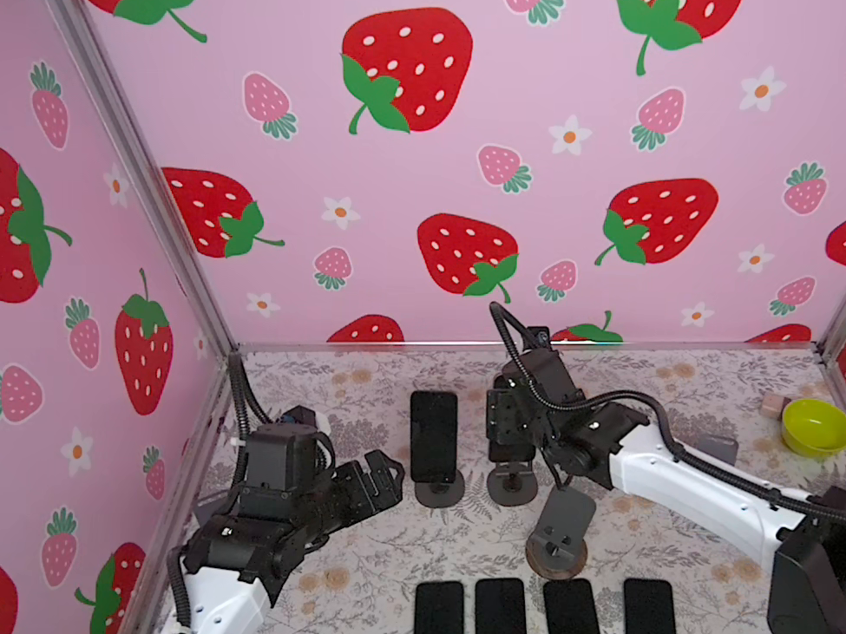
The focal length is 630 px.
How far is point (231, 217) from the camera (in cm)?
104.7
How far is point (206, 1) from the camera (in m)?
0.808
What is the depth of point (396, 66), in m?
0.876
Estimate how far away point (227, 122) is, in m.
0.926
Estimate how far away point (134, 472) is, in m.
0.984
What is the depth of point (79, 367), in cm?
84.4
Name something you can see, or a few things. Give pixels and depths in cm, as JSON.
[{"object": "small pink white block", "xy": [771, 403], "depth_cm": 112.2}, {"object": "black phone", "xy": [435, 415], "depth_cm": 95.5}]
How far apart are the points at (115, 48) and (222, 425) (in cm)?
58.9
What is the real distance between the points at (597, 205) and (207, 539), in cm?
79.4
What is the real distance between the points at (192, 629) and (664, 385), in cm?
91.5
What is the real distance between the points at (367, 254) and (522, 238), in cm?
27.5
